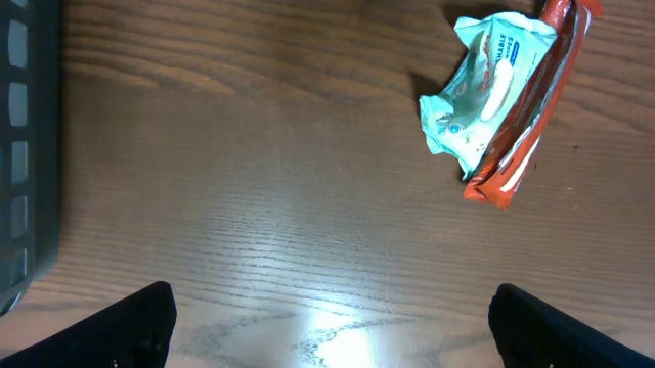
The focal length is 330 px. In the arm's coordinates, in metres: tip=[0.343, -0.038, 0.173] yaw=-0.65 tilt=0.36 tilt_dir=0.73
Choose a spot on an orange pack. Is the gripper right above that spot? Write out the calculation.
Orange pack: at (492, 187)
Where the gripper would land: (313, 202)
Gap right in the image ≈ 0.140 m
Gap up in the image ≈ 0.016 m
Image right, in the arm's axes = (cos(yaw), sin(yaw)) = (cos(-0.65), sin(-0.65)) = (0.796, -0.605)
Image up, in the arm's axes = (-sin(yaw), cos(yaw)) = (0.605, 0.796)
Move = gap right × image right + gap up × image up = 0.140 × (0.796, -0.605) + 0.016 × (0.605, 0.796) = (0.121, -0.072) m
Target = tip + move = (0.343, -0.038) + (0.121, -0.072) = (0.464, -0.110) m
Distance to move = √(0.121² + (-0.072)²) = 0.141 m
Lined up (within 0.02 m)? 0.141 ≥ 0.02, so no
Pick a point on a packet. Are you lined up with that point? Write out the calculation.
Packet: at (508, 40)
Where the gripper would land: (313, 202)
Gap right in the image ≈ 0.132 m
Gap up in the image ≈ 0.120 m
Image right, in the arm's axes = (cos(yaw), sin(yaw)) = (cos(-0.65), sin(-0.65)) = (0.796, -0.605)
Image up, in the arm's axes = (-sin(yaw), cos(yaw)) = (0.605, 0.796)
Move = gap right × image right + gap up × image up = 0.132 × (0.796, -0.605) + 0.120 × (0.605, 0.796) = (0.178, 0.016) m
Target = tip + move = (0.343, -0.038) + (0.178, 0.016) = (0.521, -0.022) m
Distance to move = √(0.178² + 0.016²) = 0.179 m
Lined up (within 0.02 m)? 0.179 ≥ 0.02, so no
